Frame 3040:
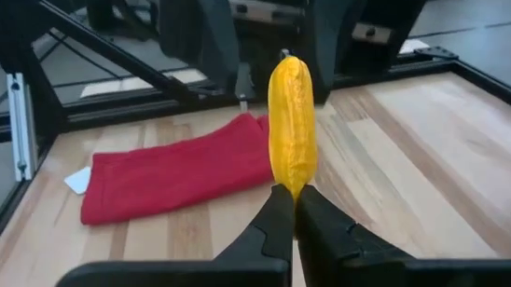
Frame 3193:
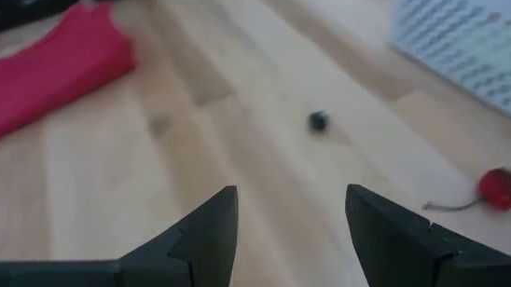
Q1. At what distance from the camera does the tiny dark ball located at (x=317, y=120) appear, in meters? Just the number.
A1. 0.228

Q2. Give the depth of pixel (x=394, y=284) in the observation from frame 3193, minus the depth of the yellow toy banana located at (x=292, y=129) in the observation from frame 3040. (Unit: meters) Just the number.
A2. -0.029

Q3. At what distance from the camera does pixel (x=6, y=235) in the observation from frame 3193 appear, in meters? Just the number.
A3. 0.214

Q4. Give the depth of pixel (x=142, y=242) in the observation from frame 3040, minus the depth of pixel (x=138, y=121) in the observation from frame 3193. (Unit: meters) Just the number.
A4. 0.050

